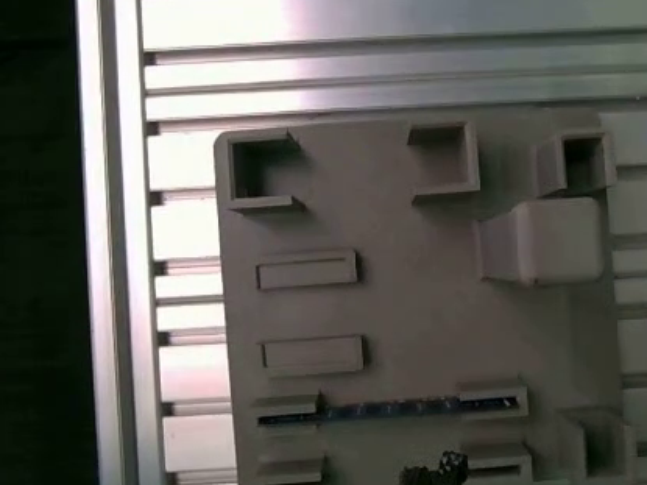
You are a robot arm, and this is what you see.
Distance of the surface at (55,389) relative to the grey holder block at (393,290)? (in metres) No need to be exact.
1.03
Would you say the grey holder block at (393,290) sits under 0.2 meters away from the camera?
no
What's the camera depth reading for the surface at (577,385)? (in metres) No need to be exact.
0.33
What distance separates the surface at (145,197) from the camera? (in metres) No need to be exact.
0.36
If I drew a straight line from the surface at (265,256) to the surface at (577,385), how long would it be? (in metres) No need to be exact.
0.19
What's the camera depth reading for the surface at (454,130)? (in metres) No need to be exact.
0.31
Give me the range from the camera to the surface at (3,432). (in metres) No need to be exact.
1.20
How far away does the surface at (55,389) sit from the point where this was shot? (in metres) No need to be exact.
1.19
